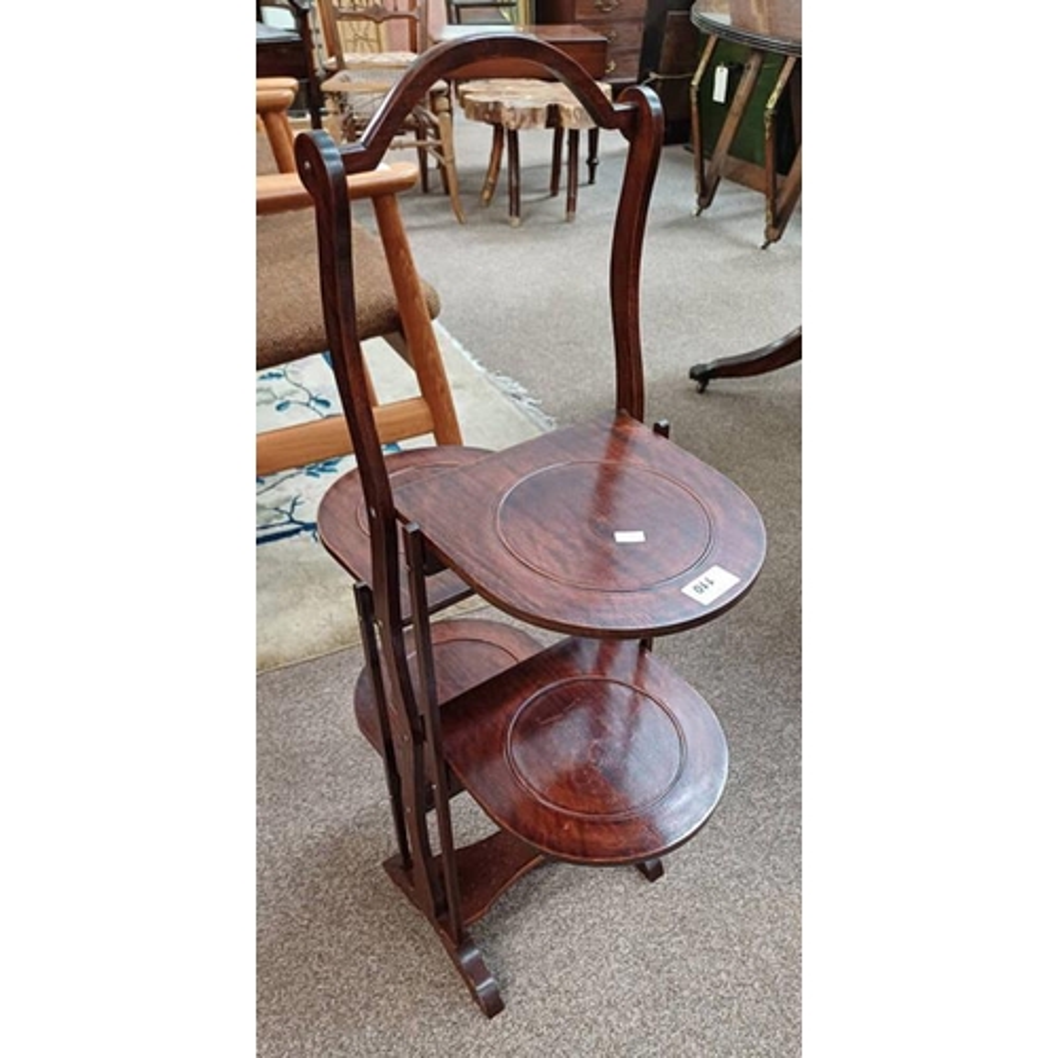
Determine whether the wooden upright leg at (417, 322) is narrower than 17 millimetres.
No
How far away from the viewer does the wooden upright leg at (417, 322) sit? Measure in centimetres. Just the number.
156.9
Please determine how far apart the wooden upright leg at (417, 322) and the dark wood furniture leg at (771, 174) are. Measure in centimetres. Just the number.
117.1
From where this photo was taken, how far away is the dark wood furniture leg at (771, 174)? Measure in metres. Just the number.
2.481
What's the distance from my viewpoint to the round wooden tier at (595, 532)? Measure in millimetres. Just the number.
1004
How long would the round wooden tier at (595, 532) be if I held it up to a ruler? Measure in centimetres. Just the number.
28.7
